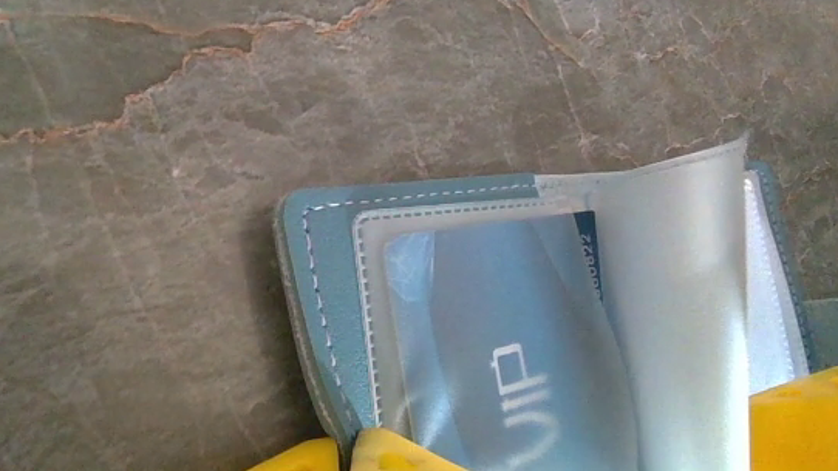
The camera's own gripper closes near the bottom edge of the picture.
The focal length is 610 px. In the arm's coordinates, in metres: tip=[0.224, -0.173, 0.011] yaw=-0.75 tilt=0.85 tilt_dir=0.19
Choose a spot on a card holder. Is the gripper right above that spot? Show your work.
Card holder: at (325, 277)
Spot straight below the gripper: (342, 465)
Offset right in the image: about -0.005 m
Offset up in the image: about 0.029 m
Image right, in the arm's axes = (cos(yaw), sin(yaw)) = (cos(-0.75), sin(-0.75)) = (0.732, -0.682)
Image up, in the arm's axes = (-sin(yaw), cos(yaw)) = (0.682, 0.732)
Move = offset right * image right + offset up * image up = -0.005 * (0.732, -0.682) + 0.029 * (0.682, 0.732) = (0.016, 0.025) m
New position = tip + move = (0.224, -0.173) + (0.016, 0.025) = (0.240, -0.148) m
Length of the move = sqrt(0.016^2 + 0.025^2) = 0.030 m
Lined up (within 0.02 m)? 0.030 >= 0.02, so no
